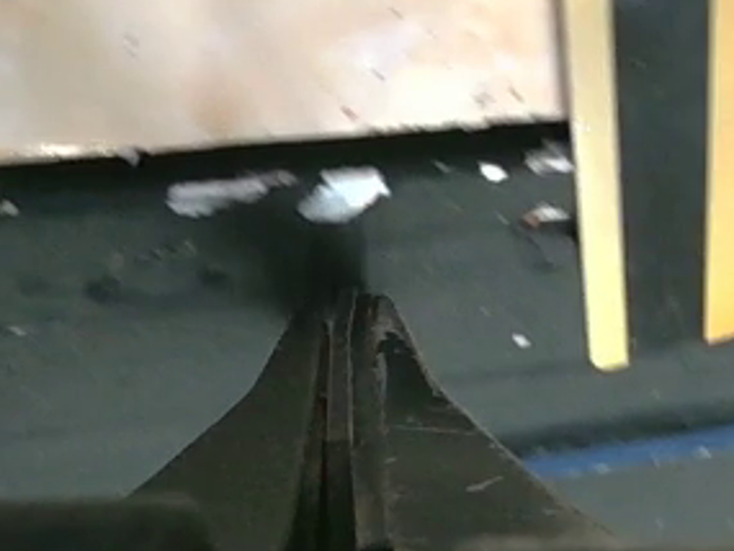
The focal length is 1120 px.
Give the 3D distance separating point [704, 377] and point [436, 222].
~6.5 centimeters
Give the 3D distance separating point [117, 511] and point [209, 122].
~9.8 centimeters
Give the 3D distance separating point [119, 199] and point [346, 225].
~2.9 centimeters
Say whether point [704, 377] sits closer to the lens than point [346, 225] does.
No
